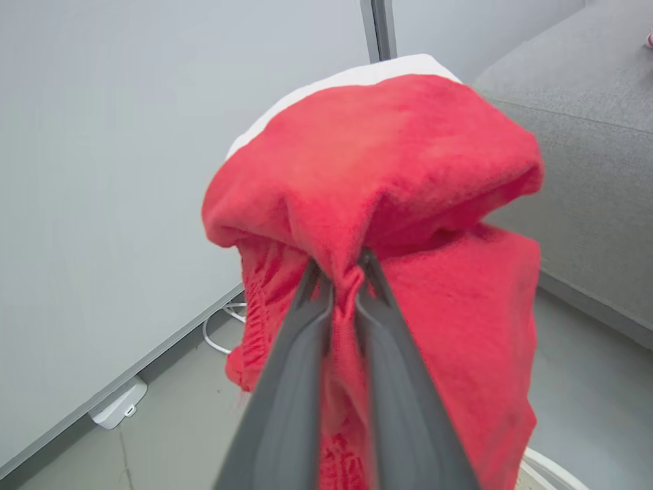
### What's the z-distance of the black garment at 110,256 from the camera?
Not in this picture

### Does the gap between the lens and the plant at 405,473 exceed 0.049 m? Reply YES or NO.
Not in frame

